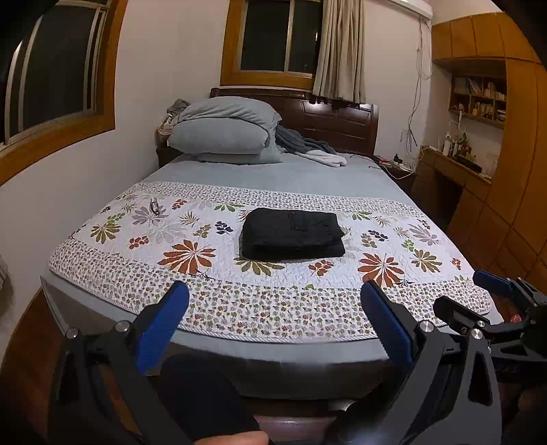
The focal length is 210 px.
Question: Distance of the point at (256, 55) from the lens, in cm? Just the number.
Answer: 178.1

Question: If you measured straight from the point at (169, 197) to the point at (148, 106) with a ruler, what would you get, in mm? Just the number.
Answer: 1375

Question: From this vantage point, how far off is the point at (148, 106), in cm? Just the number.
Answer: 152.3

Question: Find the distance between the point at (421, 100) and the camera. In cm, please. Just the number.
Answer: 175.5

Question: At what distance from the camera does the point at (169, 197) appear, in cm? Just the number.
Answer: 91.4

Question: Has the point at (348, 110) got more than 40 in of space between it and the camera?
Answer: yes

